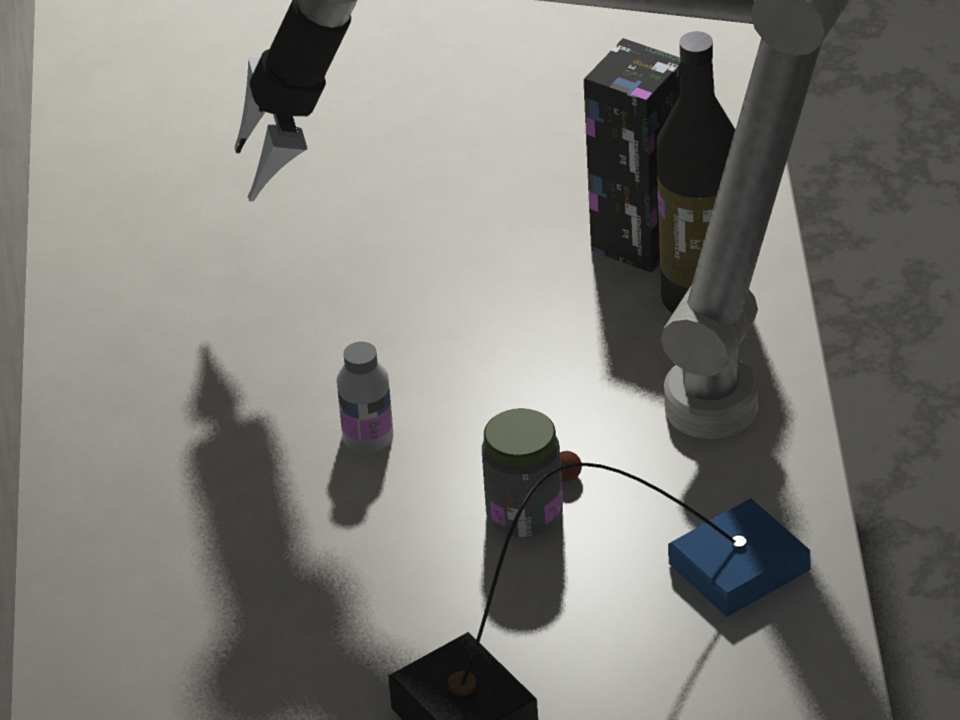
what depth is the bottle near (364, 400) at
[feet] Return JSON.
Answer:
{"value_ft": 11.9}
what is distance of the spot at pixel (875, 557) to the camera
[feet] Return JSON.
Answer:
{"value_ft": 14.9}
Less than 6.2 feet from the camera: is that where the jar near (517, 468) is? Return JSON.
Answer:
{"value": false}
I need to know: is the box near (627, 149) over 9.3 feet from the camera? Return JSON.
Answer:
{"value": true}
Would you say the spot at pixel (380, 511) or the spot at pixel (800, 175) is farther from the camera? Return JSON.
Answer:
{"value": "spot at pixel (800, 175)"}
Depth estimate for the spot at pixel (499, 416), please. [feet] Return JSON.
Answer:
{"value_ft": 11.6}
